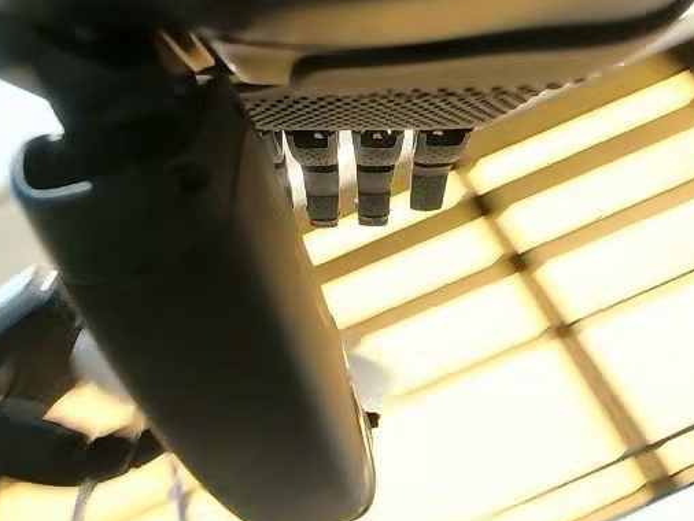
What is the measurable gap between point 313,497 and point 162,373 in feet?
0.194

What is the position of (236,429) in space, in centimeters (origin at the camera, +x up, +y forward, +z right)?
(-3.1, 7.4, -2.1)

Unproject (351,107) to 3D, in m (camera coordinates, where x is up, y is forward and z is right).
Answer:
(0.032, 0.091, 0.001)

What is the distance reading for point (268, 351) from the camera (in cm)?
6.7

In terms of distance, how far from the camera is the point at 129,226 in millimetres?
50

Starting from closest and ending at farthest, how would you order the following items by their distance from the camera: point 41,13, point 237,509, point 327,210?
point 41,13 < point 237,509 < point 327,210

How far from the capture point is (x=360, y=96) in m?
0.080

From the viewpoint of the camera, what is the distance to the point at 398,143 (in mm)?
180

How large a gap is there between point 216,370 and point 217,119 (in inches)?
1.45

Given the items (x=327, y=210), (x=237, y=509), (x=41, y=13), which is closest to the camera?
(x=41, y=13)

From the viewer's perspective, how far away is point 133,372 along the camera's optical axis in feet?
0.192

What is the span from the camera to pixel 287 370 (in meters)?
0.072

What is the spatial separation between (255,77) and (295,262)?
0.092ft

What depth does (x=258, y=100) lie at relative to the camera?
0.242 feet

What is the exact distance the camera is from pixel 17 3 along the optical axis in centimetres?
4.5

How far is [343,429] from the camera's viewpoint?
3.59 inches

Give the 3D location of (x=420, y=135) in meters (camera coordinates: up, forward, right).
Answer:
(0.042, 0.147, 0.025)

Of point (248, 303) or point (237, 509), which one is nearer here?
point (248, 303)

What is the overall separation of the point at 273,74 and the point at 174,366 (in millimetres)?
45

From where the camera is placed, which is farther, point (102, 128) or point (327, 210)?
point (327, 210)

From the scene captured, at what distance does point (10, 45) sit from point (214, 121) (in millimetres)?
23

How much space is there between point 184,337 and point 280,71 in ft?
0.133

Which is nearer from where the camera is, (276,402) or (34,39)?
(34,39)
